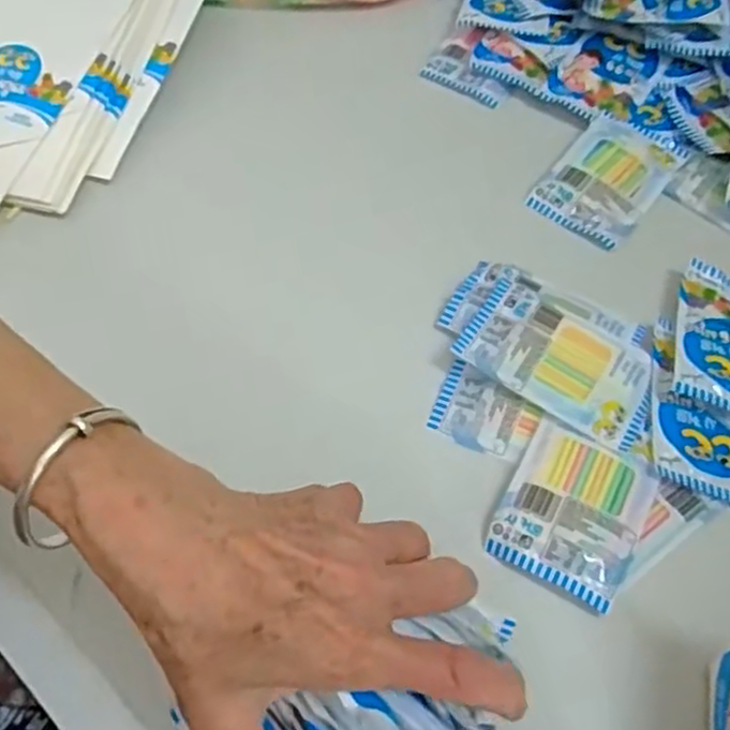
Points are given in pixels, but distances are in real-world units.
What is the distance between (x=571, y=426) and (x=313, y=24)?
1.292 ft

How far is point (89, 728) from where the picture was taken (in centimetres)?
31.8

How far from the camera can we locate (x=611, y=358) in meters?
0.410

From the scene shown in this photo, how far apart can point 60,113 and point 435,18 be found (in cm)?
30.6

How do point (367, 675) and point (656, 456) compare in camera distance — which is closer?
point (367, 675)

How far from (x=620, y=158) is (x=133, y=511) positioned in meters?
0.404

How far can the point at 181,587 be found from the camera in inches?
9.30

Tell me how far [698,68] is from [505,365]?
0.302m

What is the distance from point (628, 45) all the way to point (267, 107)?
28.9cm

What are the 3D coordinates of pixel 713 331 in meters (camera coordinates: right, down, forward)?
(0.196, -0.019, 0.427)

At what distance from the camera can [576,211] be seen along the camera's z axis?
48.4 cm

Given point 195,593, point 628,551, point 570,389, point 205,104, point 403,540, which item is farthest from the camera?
point 205,104

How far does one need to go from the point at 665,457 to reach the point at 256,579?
0.233 metres

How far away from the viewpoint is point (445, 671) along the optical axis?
25.8 cm

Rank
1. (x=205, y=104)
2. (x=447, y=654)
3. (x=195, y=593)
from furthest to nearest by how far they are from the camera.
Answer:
(x=205, y=104) → (x=447, y=654) → (x=195, y=593)

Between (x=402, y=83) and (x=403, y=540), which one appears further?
(x=402, y=83)

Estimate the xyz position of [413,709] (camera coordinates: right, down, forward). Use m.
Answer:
(0.017, 0.122, 0.268)

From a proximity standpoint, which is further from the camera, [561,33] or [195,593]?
[561,33]

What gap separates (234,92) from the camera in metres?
0.631

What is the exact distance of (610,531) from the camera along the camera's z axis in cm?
36.2

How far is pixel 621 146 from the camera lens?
50.7 cm

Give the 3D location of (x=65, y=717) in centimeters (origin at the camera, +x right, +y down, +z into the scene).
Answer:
(-12.7, 14.9, 32.0)

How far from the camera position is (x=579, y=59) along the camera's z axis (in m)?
0.550
